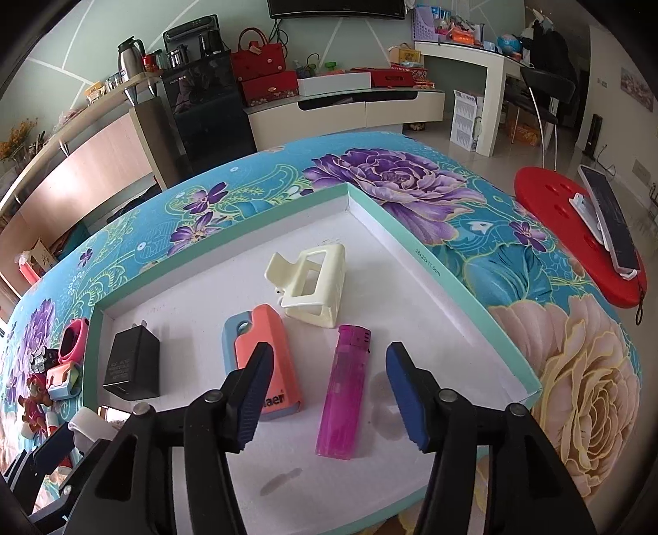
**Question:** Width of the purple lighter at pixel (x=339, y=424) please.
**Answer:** 0.8 inches

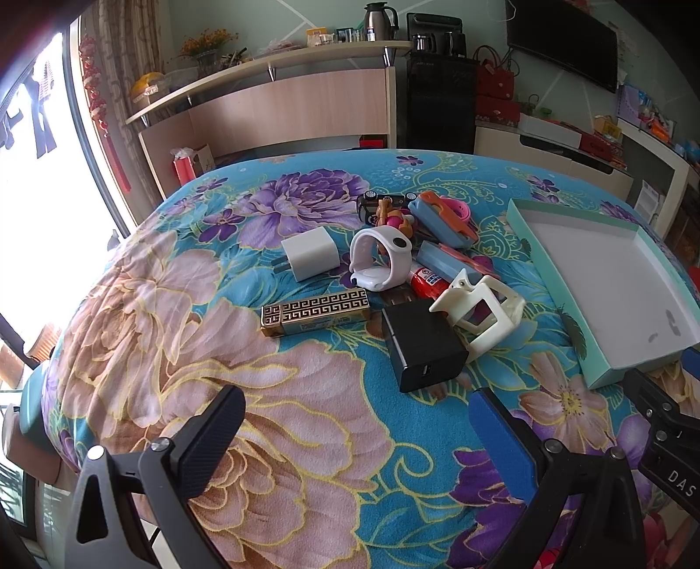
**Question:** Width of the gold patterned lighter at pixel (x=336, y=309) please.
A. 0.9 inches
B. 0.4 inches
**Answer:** A.

